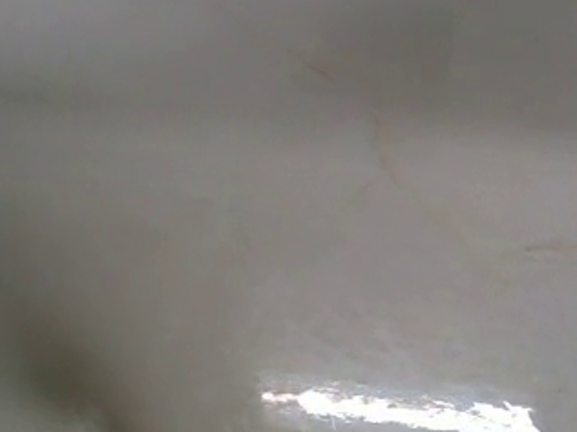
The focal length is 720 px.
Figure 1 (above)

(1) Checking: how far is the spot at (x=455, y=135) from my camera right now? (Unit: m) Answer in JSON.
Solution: {"value_m": 0.162}
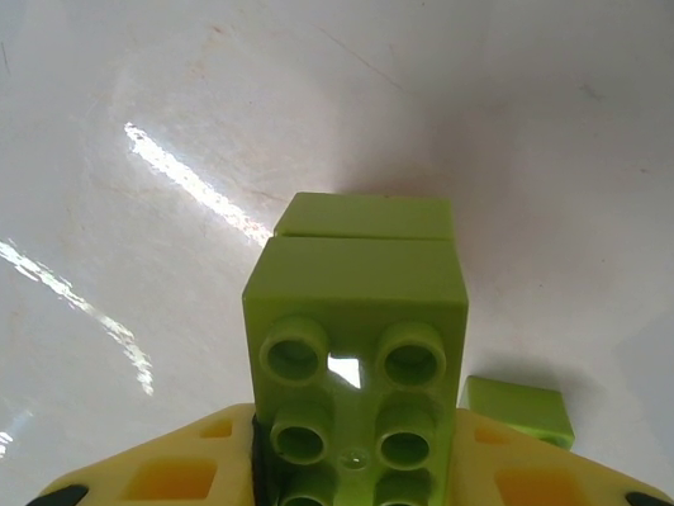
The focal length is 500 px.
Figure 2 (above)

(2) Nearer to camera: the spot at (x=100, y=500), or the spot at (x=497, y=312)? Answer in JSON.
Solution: {"value": "spot at (x=100, y=500)"}
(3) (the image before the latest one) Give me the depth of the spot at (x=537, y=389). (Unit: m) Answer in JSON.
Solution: {"value_m": 0.172}
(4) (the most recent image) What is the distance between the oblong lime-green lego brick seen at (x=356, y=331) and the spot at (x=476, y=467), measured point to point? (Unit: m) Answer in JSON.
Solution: {"value_m": 0.025}
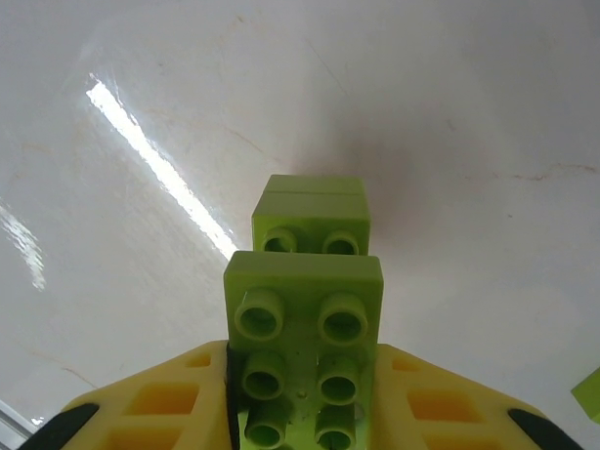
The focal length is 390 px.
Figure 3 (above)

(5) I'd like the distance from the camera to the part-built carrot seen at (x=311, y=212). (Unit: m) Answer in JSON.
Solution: {"value_m": 0.107}
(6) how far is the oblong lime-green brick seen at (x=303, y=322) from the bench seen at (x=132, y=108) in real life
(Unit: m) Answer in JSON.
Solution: {"value_m": 0.136}
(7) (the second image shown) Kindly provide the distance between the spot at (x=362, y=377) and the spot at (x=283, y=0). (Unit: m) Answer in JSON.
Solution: {"value_m": 0.097}
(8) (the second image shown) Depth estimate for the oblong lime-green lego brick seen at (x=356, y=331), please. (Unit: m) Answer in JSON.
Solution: {"value_m": 0.071}
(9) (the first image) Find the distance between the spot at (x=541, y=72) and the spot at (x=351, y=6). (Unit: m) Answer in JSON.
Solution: {"value_m": 0.044}
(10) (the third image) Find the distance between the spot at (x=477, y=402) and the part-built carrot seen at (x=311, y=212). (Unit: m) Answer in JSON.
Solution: {"value_m": 0.061}
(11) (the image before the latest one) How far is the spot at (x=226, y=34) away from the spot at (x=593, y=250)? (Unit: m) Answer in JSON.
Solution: {"value_m": 0.116}
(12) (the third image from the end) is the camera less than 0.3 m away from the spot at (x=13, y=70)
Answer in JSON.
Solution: {"value": true}
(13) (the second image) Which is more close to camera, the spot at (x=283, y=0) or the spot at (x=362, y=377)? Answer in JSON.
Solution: {"value": "spot at (x=362, y=377)"}
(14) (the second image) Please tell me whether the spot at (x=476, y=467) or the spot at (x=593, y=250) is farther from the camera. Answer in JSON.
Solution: {"value": "spot at (x=593, y=250)"}
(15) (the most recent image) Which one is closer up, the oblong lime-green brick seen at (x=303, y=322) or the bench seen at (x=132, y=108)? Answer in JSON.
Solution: {"value": "oblong lime-green brick"}
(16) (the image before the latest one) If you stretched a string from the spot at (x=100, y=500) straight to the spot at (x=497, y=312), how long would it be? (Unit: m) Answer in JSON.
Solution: {"value_m": 0.122}
